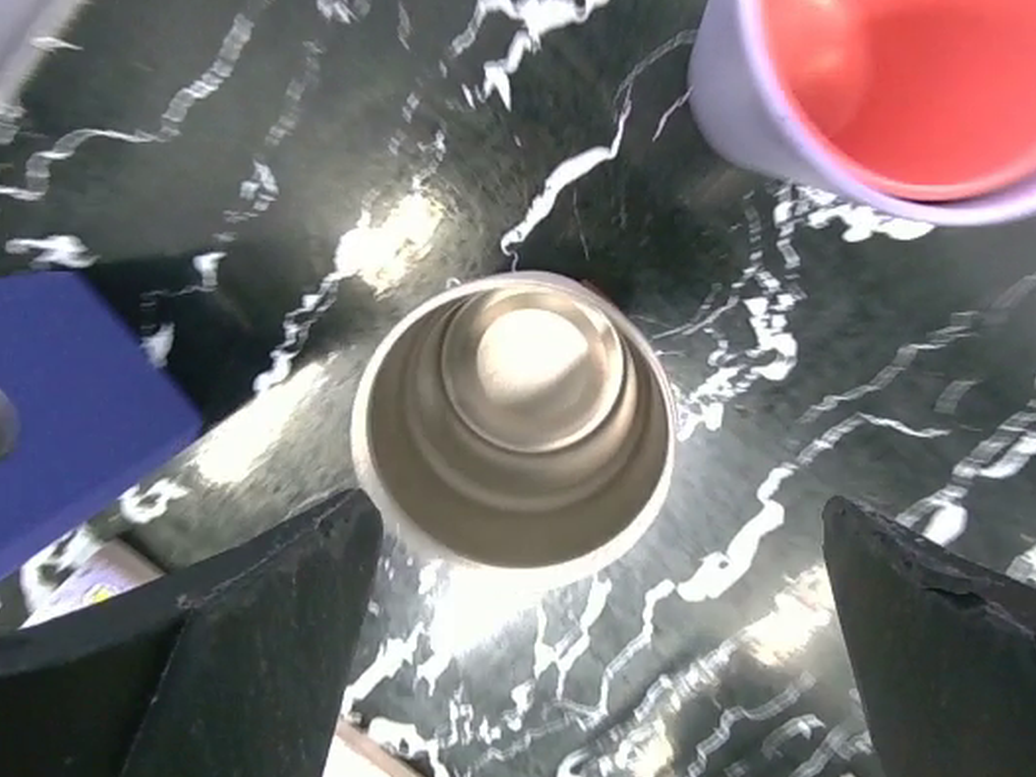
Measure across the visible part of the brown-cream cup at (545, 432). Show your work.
True span ≈ 7.7 cm
Opposite edges: (363, 378), (670, 469)
Span in the image = √((670 - 363)² + (469 - 378)²) = 320 px
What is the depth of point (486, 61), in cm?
24.7
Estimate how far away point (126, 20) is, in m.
0.236
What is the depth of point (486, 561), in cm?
19.4
